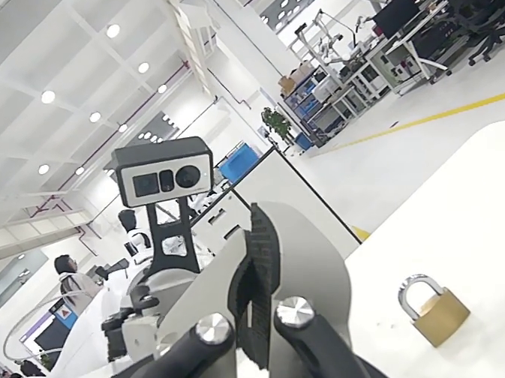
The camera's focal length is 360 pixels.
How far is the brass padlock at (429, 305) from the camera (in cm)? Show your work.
Real size ≈ 4.3 cm
Endpoints: (412, 323), (447, 289)
Size in the image = sqrt((447 - 412)^2 + (323 - 289)^2) = 49 px
Distance from the camera = focal length * real size / size in the image = 360 * 4.3 / 49 = 31.6 cm
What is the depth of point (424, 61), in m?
3.94
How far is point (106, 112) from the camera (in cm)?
565.2
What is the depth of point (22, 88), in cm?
395.1
